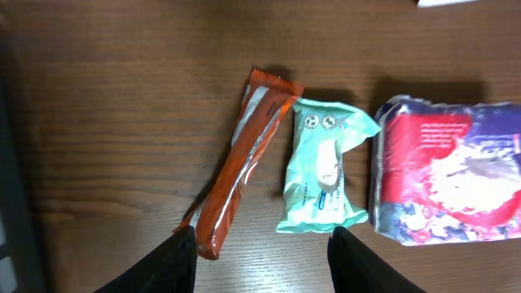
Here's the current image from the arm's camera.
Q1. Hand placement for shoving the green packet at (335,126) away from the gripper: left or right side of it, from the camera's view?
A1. left

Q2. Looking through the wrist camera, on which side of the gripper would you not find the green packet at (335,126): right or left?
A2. left

